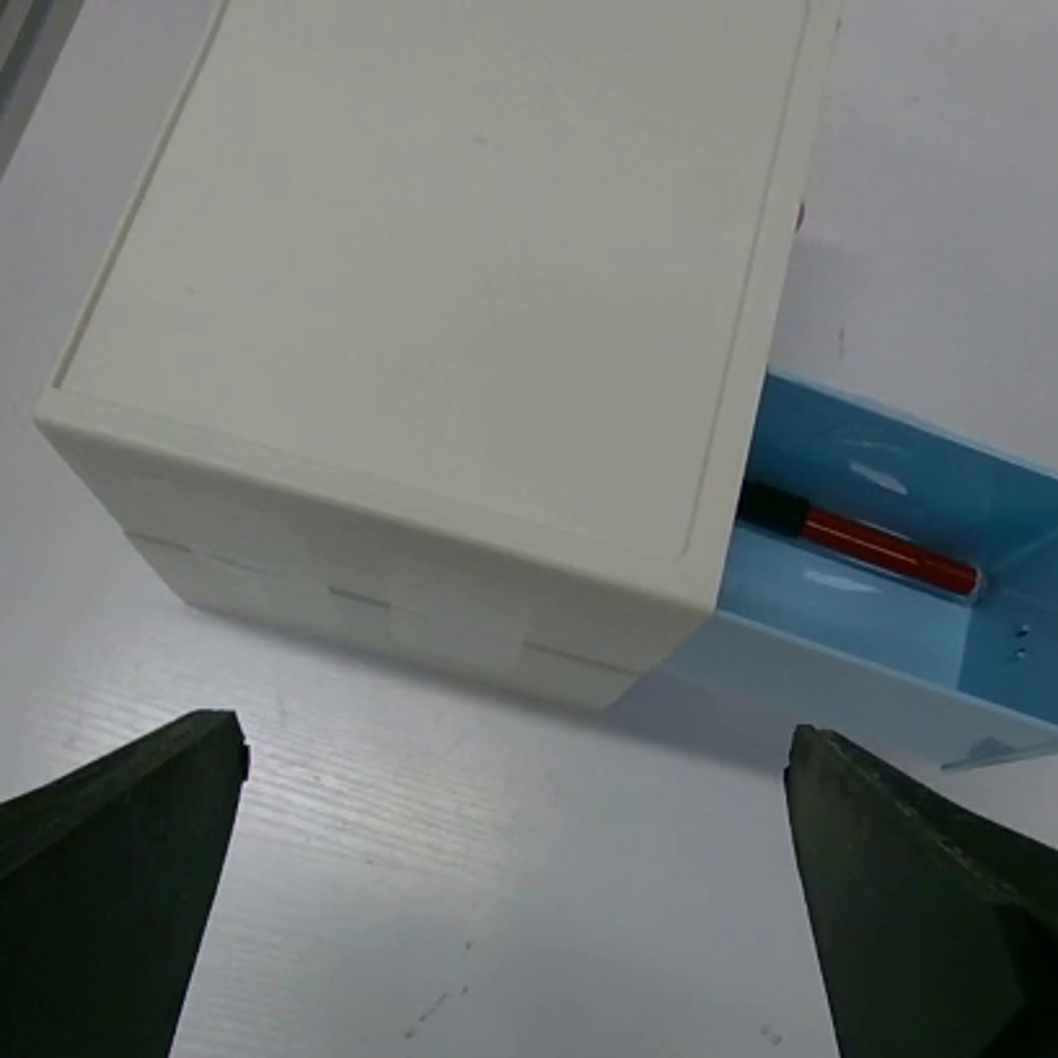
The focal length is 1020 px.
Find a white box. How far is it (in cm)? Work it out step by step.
Position in the image: (407, 386)
Endpoints: (122, 229), (765, 364)
Size in pixels = sqrt((765 - 122)**2 + (364 - 229)**2) = 657 px
True size ~ 16.4 cm
Distance from the camera = focal length * true size / size in pixels = 1020 * 16.4 / 657 = 25.5 cm
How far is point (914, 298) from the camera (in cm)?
46.7
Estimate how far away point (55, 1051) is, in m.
0.097
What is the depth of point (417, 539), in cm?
25.0
